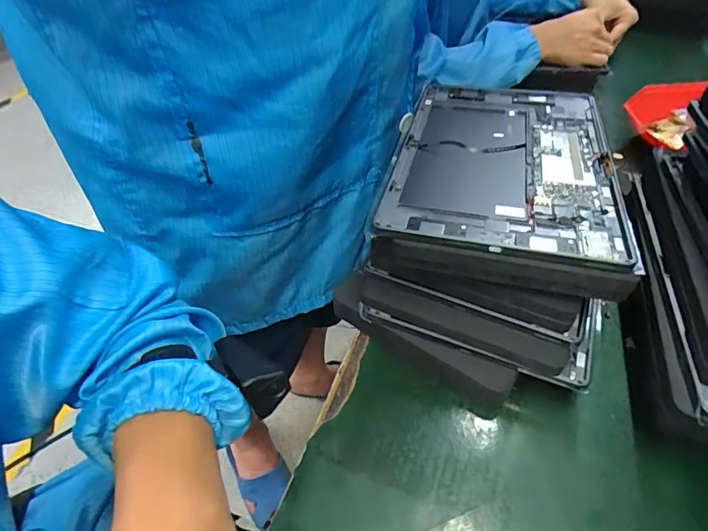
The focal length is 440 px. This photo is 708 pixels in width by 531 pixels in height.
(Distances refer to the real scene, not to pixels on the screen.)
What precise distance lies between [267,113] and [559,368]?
276 millimetres

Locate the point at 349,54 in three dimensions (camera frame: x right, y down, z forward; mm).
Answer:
(-3, -155, 326)

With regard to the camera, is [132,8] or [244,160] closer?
[132,8]

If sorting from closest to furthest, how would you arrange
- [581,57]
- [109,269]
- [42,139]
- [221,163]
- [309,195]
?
1. [109,269]
2. [221,163]
3. [309,195]
4. [581,57]
5. [42,139]

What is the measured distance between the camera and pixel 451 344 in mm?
327

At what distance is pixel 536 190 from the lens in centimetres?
33.1

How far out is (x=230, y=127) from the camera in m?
0.333

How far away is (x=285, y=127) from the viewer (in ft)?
1.127

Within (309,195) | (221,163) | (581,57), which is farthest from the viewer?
(581,57)

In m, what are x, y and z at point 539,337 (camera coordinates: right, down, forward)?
(0.129, 0.050, 0.309)

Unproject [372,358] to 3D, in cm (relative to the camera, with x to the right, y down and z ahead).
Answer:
(1.5, 7.5, 36.0)

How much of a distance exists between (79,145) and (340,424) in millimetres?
295

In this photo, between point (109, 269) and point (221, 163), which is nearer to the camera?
point (109, 269)

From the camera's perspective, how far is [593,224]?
29.8 cm

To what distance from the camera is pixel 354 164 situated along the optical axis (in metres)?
0.412

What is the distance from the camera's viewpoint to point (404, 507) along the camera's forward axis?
27.5cm

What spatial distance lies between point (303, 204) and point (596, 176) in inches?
9.45

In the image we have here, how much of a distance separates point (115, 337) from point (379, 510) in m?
0.199

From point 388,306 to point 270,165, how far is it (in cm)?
14.8

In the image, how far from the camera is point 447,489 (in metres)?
0.281

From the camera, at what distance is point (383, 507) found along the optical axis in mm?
275

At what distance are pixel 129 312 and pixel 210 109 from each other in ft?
0.501

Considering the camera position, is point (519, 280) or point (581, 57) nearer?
point (519, 280)
